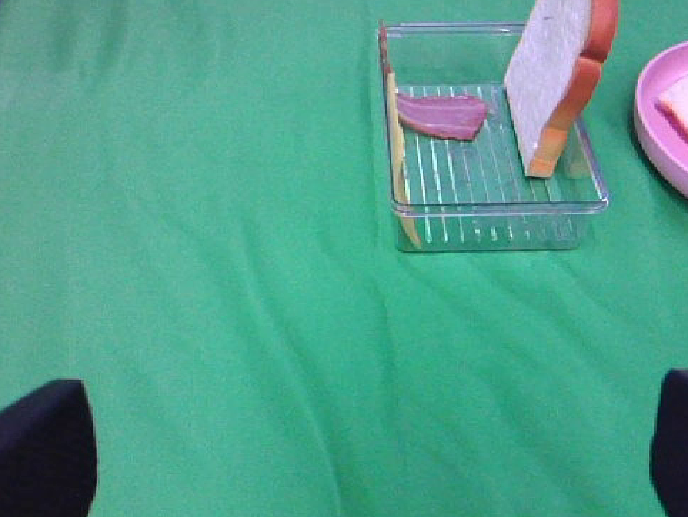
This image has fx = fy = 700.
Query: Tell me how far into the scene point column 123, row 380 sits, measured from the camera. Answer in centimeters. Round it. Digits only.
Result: 40
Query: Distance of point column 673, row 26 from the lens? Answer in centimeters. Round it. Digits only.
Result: 62
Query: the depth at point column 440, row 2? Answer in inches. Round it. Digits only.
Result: 25
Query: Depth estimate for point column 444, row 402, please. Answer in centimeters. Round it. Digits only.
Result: 39
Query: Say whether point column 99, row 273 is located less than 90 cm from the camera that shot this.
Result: Yes.
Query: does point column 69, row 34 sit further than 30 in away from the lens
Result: No.
